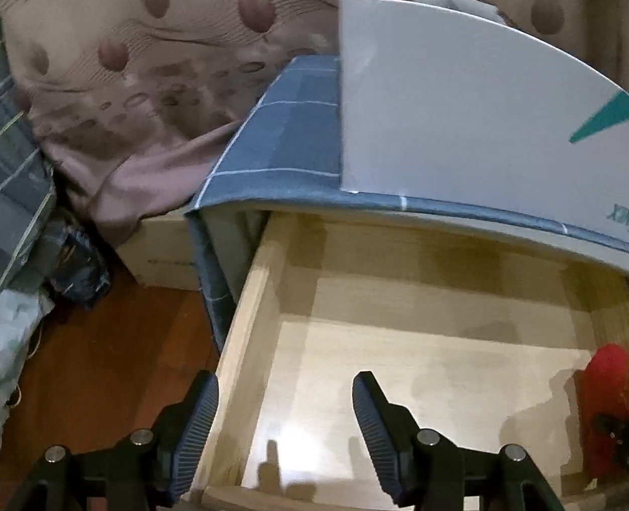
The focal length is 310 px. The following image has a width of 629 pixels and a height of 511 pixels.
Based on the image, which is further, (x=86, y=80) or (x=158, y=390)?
(x=158, y=390)

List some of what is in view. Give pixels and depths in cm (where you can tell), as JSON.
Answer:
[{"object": "pale wooden drawer", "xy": [269, 268], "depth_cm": 23.1}, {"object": "red underwear", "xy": [605, 399]}, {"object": "blue checked cloth", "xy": [290, 137], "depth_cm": 22.6}, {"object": "white box", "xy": [481, 122], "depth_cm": 13.4}, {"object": "floor", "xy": [98, 349], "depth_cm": 57.5}, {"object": "patterned beige bedsheet", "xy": [169, 62], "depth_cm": 40.5}]

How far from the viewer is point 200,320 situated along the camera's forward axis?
62.9 cm

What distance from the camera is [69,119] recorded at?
441 mm

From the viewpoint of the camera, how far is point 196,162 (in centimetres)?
54.0

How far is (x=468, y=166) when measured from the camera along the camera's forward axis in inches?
6.13

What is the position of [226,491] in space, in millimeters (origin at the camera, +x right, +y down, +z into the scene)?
(-47, 130, 130)

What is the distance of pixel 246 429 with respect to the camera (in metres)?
0.195

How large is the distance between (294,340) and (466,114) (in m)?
0.221

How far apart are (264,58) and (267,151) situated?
1.104 feet

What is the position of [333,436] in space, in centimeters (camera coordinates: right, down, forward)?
(1.8, 13.9, 21.1)

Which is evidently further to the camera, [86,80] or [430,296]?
[86,80]

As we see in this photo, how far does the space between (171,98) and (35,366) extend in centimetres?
74.6

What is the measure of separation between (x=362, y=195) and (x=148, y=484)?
0.555ft

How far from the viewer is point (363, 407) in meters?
0.100

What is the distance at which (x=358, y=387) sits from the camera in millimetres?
108

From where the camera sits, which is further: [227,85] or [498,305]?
[227,85]

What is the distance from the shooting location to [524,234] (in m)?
0.165
